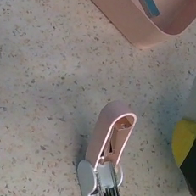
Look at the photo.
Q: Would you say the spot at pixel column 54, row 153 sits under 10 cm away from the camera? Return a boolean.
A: False
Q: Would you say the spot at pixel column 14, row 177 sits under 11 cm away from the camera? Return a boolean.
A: False
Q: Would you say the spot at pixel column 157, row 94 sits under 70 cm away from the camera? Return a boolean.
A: True
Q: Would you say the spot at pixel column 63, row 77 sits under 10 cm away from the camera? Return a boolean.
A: False
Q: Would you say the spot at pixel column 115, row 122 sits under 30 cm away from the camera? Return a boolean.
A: True
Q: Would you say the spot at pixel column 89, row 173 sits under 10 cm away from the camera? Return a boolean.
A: False
